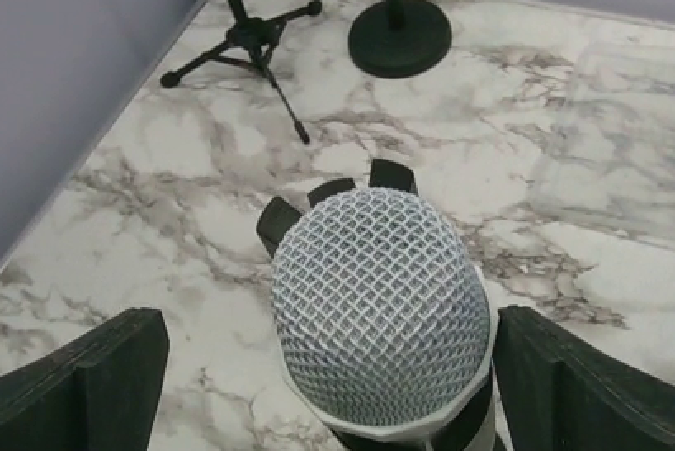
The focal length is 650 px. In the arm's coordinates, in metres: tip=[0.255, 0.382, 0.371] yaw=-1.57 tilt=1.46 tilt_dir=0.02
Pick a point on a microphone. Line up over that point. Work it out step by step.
Microphone: at (385, 318)
Spot straight below the gripper: (327, 325)
Gap right in the image ≈ 0.016 m
Gap up in the image ≈ -0.011 m
Image right, in the arm's axes = (cos(yaw), sin(yaw)) = (cos(-1.57), sin(-1.57)) = (0.001, -1.000)
Image up, in the arm's axes = (-sin(yaw), cos(yaw)) = (1.000, 0.001)
Move = gap right * image right + gap up * image up = 0.016 * (0.001, -1.000) + (-0.011) * (1.000, 0.001) = (-0.011, -0.016) m
Target = tip + move = (0.255, 0.382) + (-0.011, -0.016) = (0.244, 0.366) m
Distance to move = sqrt((-0.011)^2 + (-0.016)^2) = 0.019 m
Lined up to begin with (within 0.02 m)? 0.019 < 0.02, so yes
